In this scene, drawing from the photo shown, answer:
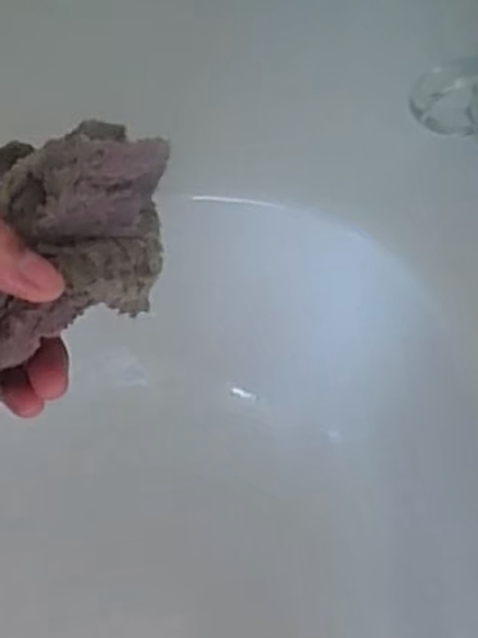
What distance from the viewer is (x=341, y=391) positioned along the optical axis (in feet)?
1.53

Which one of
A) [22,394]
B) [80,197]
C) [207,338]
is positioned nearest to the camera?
[80,197]

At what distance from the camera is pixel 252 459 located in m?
0.47

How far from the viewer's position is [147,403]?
46.5cm

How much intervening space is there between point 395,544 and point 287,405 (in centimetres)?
9.1

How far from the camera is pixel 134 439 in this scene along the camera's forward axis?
472mm

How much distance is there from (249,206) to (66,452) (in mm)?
170

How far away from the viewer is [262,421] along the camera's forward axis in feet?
1.54

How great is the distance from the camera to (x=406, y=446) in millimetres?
464

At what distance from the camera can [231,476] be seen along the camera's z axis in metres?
0.48

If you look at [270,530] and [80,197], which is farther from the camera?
[270,530]

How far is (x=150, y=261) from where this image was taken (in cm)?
29.8

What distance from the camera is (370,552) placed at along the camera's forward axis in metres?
0.47

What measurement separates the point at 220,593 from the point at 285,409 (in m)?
0.11

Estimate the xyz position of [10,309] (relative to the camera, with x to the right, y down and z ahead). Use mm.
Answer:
(-74, -3, 271)

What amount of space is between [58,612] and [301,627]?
13.3cm

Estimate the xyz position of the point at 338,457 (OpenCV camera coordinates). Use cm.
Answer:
(5.3, 7.3, 47.0)

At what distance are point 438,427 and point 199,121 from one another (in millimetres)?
237

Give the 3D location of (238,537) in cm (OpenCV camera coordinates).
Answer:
(-0.1, 11.7, 48.4)

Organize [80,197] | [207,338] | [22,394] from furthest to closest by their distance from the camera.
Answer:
1. [207,338]
2. [22,394]
3. [80,197]

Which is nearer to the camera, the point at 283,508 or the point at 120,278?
the point at 120,278

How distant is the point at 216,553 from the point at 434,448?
0.13 m

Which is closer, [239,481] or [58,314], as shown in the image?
[58,314]
